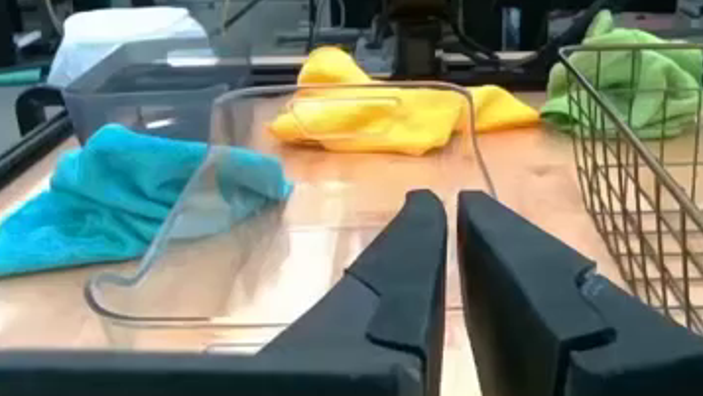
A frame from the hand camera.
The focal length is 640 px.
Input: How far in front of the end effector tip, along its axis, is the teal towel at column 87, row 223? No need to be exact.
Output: 0.29 meters
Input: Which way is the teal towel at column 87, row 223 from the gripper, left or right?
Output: left
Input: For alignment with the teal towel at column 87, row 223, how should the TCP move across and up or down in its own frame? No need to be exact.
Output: 0.22 meters to the left; 0.16 meters down
